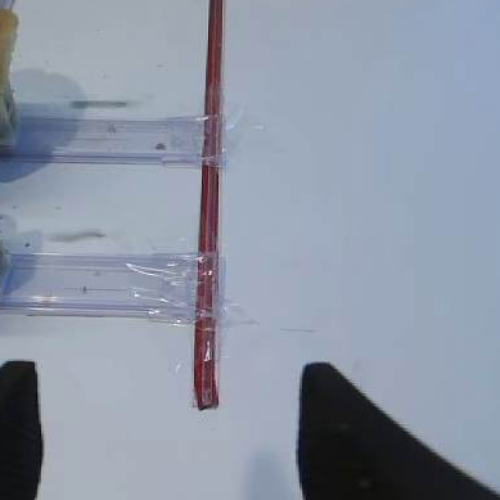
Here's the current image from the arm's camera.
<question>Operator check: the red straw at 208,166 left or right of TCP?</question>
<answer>Right.</answer>
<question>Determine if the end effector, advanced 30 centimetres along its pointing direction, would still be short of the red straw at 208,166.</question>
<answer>No.</answer>
